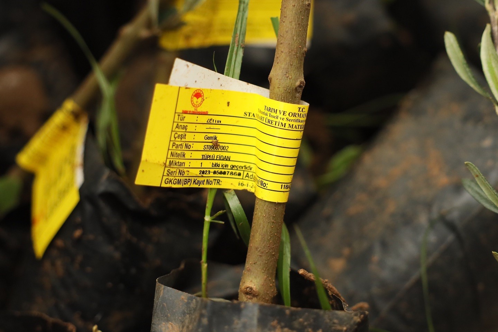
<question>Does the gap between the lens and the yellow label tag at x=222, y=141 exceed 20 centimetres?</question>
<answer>Yes.</answer>
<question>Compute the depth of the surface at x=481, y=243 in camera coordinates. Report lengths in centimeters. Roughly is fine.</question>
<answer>Approx. 35 centimetres.</answer>
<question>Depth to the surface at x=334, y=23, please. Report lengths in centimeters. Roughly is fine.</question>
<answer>Approx. 45 centimetres.</answer>
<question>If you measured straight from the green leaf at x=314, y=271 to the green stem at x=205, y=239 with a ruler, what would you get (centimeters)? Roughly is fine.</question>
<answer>Approx. 6 centimetres.</answer>
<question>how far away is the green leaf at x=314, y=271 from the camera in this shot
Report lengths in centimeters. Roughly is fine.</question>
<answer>Approx. 26 centimetres.</answer>
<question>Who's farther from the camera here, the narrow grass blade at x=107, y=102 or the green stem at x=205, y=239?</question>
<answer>The narrow grass blade.</answer>
